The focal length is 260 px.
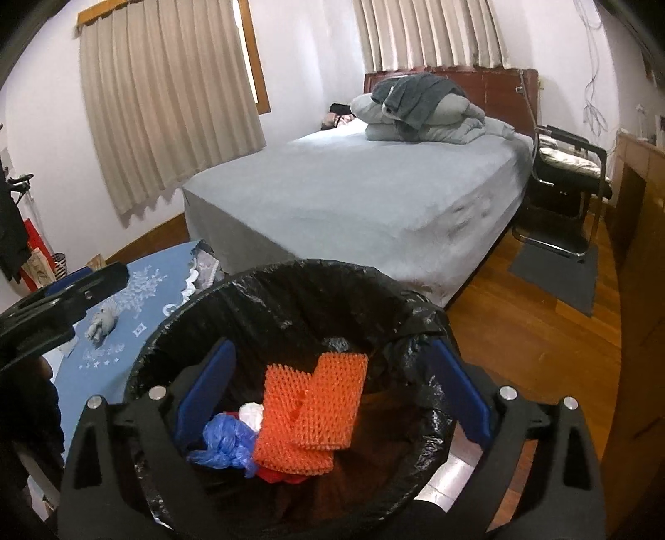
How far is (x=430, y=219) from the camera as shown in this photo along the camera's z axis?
0.54 m

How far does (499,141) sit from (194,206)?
187.9 centimetres

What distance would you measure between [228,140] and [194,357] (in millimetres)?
2249

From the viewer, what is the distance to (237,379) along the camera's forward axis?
1.042ft

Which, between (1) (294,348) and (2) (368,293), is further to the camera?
(1) (294,348)

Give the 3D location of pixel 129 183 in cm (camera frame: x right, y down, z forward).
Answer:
(-166.8, -72.9, 147.7)

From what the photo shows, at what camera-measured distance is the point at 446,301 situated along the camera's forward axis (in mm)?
721

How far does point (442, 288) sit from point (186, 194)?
1.67m

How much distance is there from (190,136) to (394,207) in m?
2.04

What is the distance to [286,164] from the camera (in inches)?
44.95

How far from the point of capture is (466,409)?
8.2cm

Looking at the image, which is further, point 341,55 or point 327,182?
point 341,55

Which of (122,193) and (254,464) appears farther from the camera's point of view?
(122,193)

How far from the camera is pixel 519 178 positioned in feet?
3.38

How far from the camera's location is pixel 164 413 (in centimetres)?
7.0

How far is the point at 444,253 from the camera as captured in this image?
0.61m

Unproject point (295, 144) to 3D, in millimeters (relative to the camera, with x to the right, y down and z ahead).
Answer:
(-274, -913, 1642)

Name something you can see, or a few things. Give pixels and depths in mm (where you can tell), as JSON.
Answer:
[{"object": "black bag", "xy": [291, 274], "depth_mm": 323}, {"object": "crumpled blue plastic bag", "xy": [227, 445], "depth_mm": 228}, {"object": "grey crumpled wad", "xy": [102, 322]}, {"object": "dark mat", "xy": [557, 270]}]
